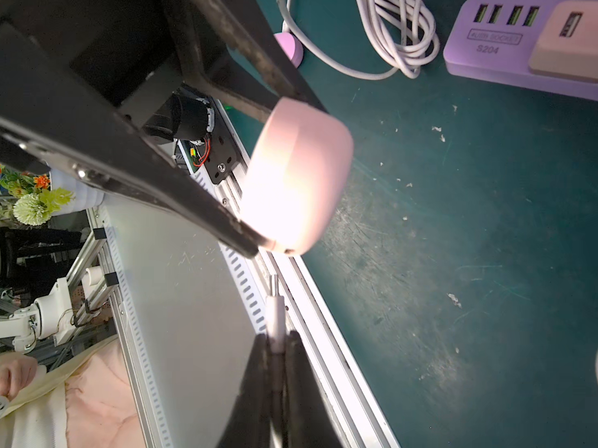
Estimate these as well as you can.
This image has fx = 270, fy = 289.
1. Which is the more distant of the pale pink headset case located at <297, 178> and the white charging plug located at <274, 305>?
white charging plug
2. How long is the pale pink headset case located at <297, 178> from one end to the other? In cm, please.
4.0
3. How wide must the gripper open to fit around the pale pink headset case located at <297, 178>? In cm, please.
2.6
